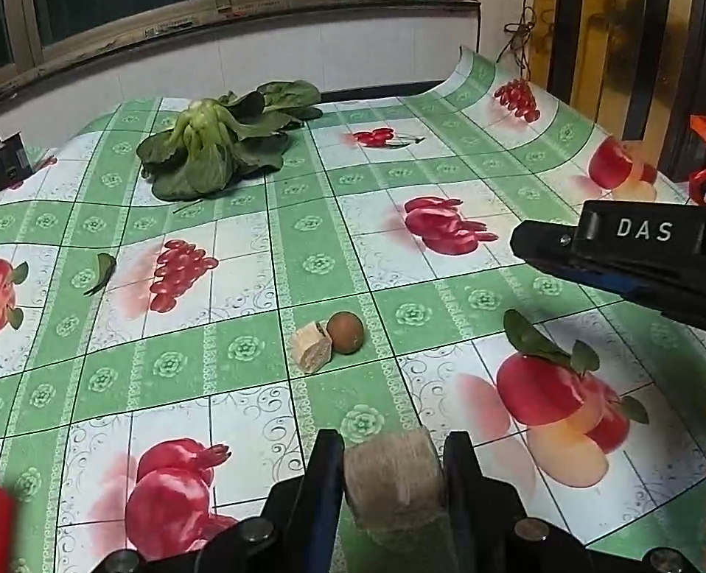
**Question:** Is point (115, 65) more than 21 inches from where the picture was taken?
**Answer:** yes

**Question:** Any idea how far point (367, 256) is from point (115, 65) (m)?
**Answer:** I'd say 1.132 metres.

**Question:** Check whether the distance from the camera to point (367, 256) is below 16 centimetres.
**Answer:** no

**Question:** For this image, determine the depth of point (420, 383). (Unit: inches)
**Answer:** Point (420, 383) sits about 9.1 inches away.

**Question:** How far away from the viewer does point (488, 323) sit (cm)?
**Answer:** Estimated at 26.2 centimetres.

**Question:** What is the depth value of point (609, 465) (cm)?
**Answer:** Roughly 18.1 centimetres.

